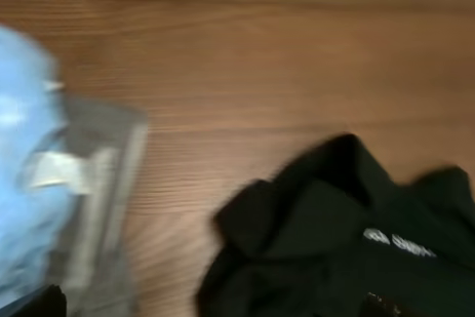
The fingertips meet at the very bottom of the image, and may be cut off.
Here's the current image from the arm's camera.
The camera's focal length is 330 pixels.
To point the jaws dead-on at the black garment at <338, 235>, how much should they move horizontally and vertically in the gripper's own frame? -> right by 0.120 m, down by 0.113 m
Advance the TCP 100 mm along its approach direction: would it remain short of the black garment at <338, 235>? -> yes
